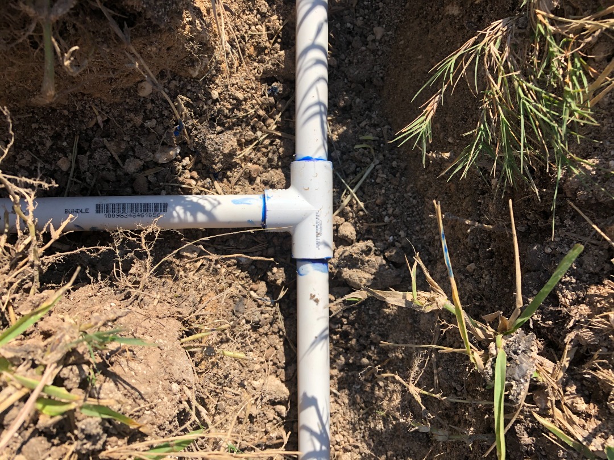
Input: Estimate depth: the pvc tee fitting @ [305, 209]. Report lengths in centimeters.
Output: ~42.4 cm
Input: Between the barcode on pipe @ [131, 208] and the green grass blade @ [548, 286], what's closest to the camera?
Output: the green grass blade
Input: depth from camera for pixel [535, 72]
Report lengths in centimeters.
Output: ~35.0 cm
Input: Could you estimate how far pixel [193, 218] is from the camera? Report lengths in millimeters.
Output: ~418 mm
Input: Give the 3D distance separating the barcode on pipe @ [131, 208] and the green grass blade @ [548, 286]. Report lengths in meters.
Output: ~0.276 m
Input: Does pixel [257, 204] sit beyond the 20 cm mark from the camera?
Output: yes
